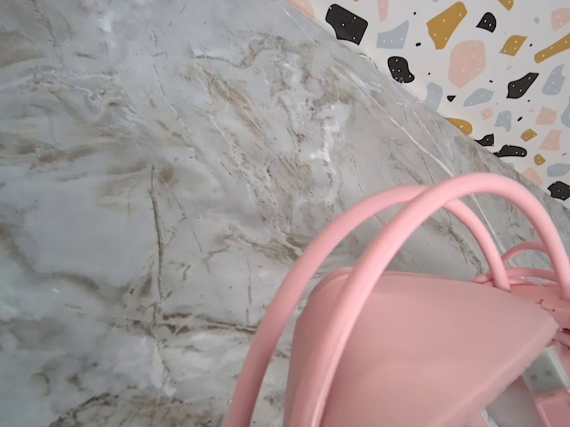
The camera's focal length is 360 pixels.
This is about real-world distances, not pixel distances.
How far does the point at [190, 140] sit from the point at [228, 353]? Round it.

approximately 0.15 meters

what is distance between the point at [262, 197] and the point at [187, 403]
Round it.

approximately 0.15 meters

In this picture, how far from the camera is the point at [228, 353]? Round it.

approximately 0.22 meters

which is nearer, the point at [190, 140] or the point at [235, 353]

the point at [235, 353]

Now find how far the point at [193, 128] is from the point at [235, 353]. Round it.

approximately 0.16 meters

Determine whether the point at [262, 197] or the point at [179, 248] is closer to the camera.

the point at [179, 248]

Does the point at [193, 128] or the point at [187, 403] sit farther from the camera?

the point at [193, 128]

